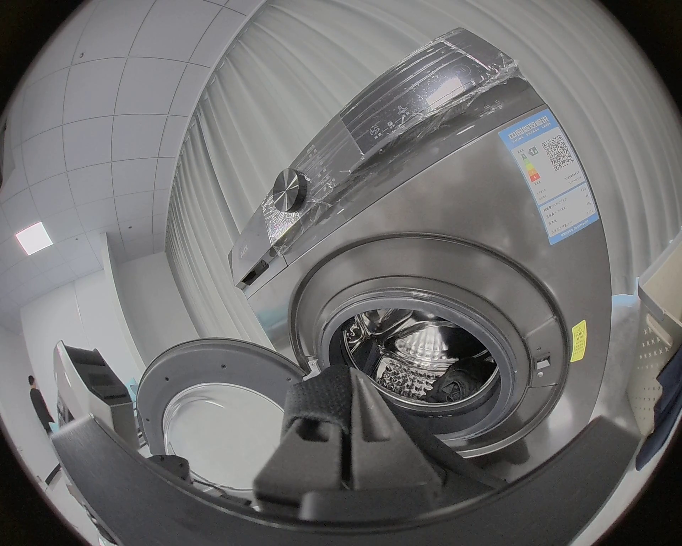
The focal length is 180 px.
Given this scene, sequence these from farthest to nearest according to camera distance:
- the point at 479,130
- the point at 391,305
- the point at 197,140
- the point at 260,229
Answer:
the point at 197,140 > the point at 260,229 > the point at 391,305 > the point at 479,130

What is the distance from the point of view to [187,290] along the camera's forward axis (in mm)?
2535

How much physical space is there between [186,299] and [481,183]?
13.359 ft

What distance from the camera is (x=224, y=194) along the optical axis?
46.56 inches

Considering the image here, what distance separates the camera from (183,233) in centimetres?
194.2

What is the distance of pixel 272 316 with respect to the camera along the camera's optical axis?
373mm

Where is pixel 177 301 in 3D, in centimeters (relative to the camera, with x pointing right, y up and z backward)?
(-332.0, -58.2, -292.8)

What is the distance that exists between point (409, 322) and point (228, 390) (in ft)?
1.628

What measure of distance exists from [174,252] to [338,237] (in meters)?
3.659

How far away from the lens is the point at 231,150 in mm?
1032

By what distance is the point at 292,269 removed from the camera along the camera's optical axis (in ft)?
0.937

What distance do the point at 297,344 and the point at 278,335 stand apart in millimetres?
53

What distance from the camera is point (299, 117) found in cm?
73.2

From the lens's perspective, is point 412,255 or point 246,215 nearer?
point 412,255

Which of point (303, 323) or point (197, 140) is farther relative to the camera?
point (197, 140)

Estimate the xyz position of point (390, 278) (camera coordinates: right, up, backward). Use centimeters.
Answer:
(5.8, -0.7, -21.8)

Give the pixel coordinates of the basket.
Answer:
(654, 335)

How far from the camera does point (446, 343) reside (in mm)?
503
